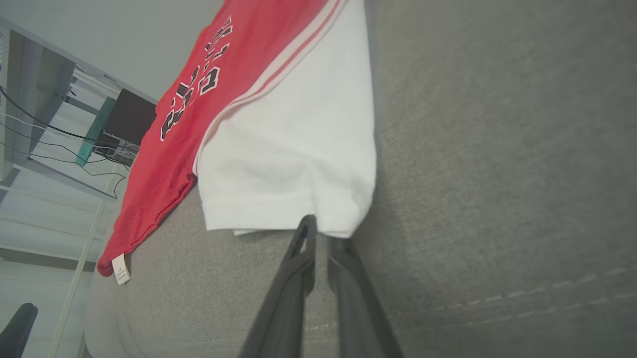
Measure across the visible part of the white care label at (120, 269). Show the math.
True size ~ 3.3 cm
Opposite edges: (117, 257), (124, 282)
Size in the image = sqrt((124 - 117)**2 + (282 - 257)**2) = 26 px
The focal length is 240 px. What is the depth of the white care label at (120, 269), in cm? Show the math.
Distance = focal length * true size / size in the image = 240 * 3.3 / 26 = 30.5 cm
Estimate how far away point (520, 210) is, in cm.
6.6
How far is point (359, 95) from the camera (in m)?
0.108
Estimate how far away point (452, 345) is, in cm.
7.1
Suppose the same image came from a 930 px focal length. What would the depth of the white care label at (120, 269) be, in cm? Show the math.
Distance = focal length * true size / size in the image = 930 * 3.3 / 26 = 118.0 cm
